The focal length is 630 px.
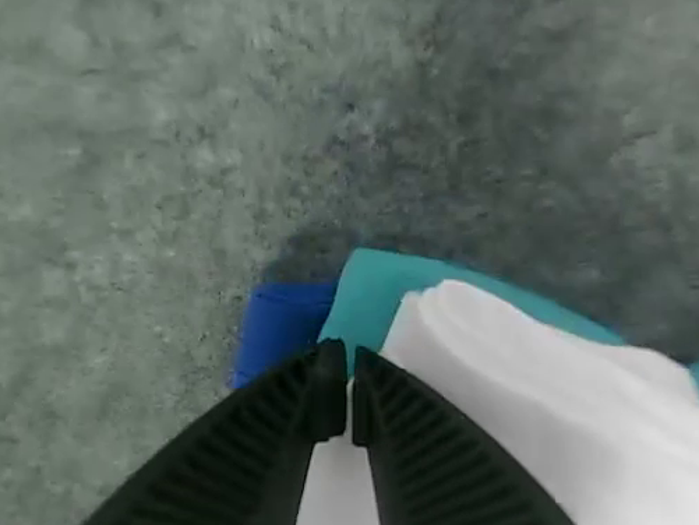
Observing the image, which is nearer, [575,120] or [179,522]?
[179,522]

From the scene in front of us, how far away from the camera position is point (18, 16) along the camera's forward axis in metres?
0.148

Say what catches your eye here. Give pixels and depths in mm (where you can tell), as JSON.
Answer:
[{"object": "white shirt", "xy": [532, 395]}, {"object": "blue shirt", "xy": [279, 327], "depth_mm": 136}, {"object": "teal shirt", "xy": [377, 286]}]

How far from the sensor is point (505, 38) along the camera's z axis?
0.514 feet

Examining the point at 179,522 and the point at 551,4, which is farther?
the point at 551,4

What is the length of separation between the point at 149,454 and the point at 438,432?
0.082 metres

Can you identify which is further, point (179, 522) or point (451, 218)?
point (451, 218)

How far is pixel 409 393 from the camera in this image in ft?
0.377

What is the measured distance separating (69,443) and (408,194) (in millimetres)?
100

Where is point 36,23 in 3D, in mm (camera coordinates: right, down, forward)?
(-72, -55, 149)

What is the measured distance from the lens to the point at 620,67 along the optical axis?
6.28 inches

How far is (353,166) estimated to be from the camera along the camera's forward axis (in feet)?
0.511

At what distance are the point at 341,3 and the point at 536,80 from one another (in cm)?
5.2

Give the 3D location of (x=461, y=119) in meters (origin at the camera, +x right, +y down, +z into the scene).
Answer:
(0.028, -0.036, 0.157)

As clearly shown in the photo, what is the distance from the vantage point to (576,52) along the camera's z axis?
15.8 cm

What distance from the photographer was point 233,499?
0.090m

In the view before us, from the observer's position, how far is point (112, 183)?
151mm

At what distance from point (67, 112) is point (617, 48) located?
0.136 meters
